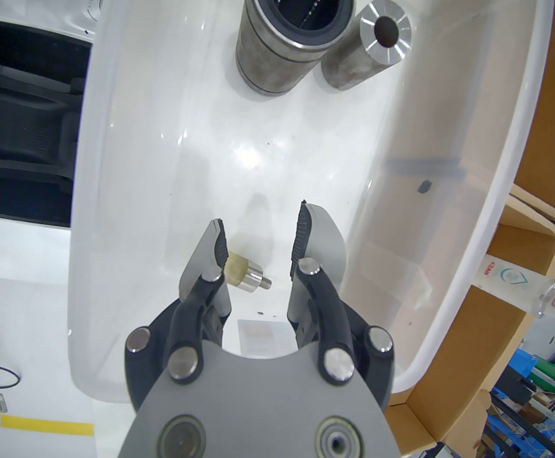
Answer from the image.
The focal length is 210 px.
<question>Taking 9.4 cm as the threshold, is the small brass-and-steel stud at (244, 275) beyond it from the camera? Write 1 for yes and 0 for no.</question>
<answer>1</answer>
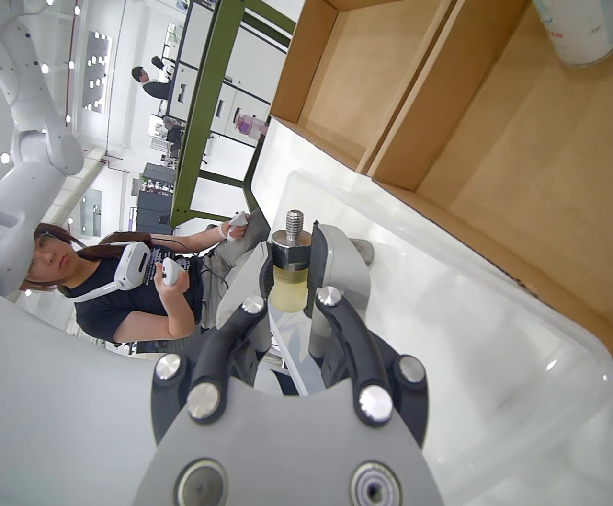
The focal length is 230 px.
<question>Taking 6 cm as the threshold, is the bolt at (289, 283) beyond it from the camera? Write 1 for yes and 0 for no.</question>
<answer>1</answer>
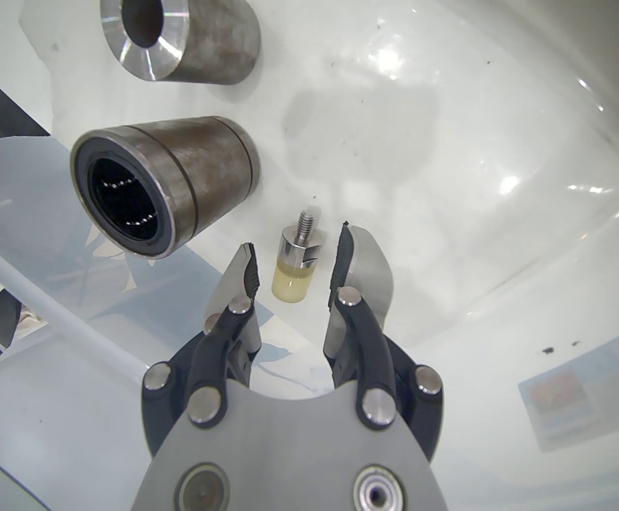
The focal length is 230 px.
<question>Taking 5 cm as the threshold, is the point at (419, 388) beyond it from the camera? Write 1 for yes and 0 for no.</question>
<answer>1</answer>
